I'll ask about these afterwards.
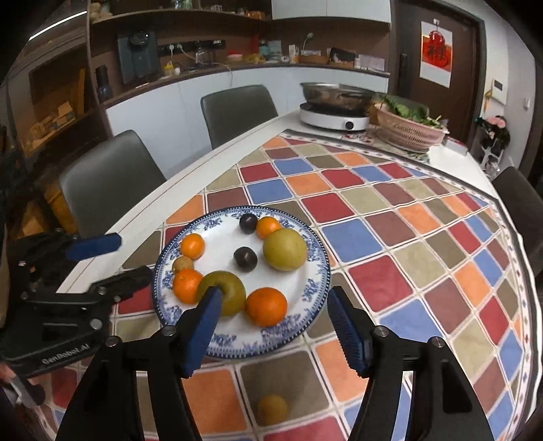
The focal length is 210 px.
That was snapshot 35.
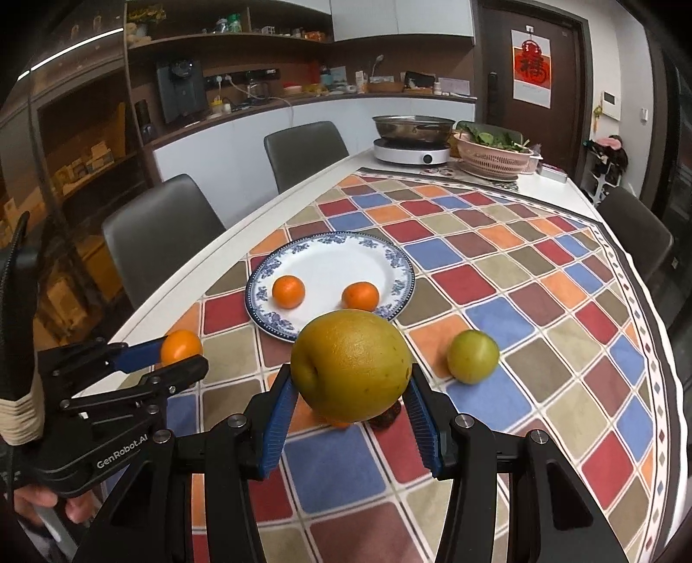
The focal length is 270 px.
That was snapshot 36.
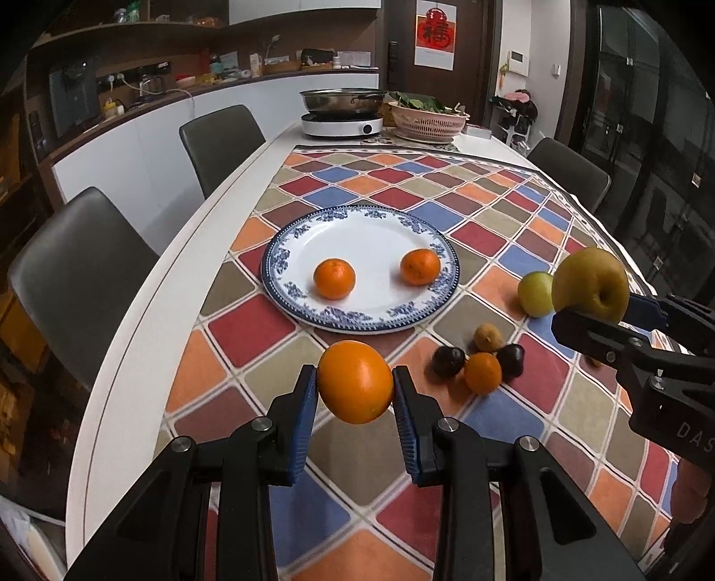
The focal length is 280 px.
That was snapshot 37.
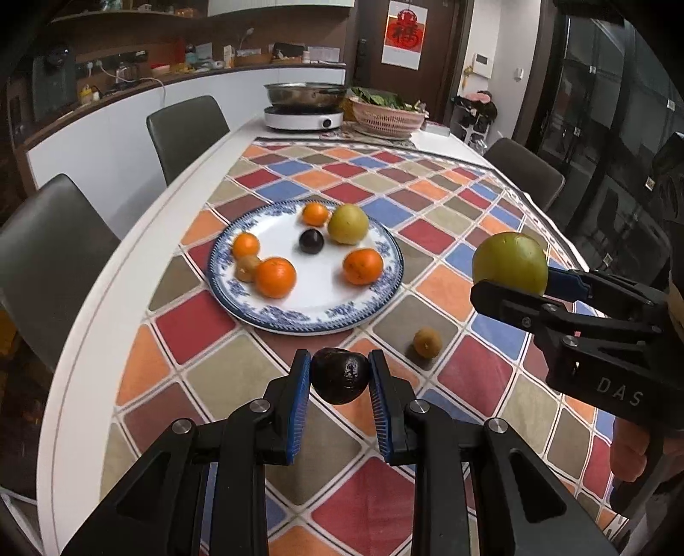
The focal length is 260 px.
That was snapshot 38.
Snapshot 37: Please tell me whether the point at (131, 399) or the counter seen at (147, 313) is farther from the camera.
The counter seen at (147, 313).

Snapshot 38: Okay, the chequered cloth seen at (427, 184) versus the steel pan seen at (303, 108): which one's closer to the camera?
The chequered cloth.

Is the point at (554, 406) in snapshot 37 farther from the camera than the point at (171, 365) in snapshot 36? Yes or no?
Yes.

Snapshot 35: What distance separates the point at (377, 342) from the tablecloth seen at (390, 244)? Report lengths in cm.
Around 23.3 cm.

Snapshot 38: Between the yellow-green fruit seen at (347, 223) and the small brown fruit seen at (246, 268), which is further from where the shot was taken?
The yellow-green fruit.

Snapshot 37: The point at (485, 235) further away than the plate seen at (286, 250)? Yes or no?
Yes.

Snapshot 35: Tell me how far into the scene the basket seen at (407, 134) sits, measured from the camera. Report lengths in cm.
Around 45.4 cm.

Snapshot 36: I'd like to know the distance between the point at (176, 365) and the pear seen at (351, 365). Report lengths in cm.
Around 12.3 cm.

